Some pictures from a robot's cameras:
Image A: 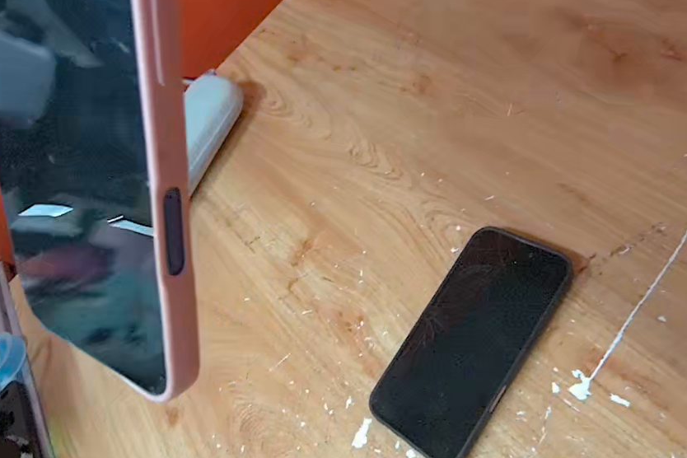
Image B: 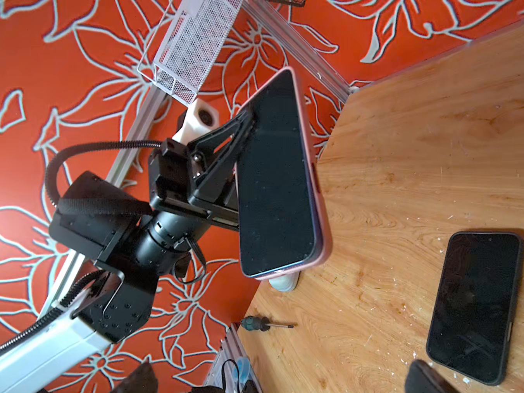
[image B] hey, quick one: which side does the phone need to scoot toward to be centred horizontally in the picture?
left
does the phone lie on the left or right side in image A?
right
